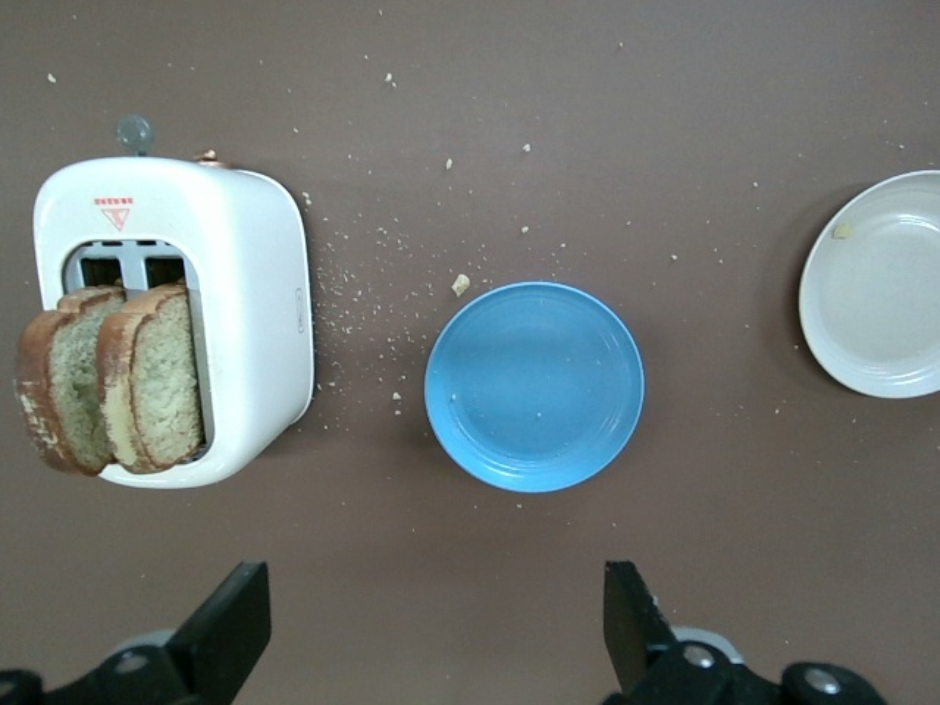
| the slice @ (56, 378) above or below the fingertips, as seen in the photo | Above |
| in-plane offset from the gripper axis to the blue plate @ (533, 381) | Right by 6.5 centimeters and up by 0.9 centimeters |
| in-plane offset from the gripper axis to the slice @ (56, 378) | Left by 22.1 centimeters and up by 3.9 centimeters |
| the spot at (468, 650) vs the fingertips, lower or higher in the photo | Lower |
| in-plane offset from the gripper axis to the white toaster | Left by 19.7 centimeters and up by 13.1 centimeters |
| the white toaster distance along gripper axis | 19.8 centimeters |
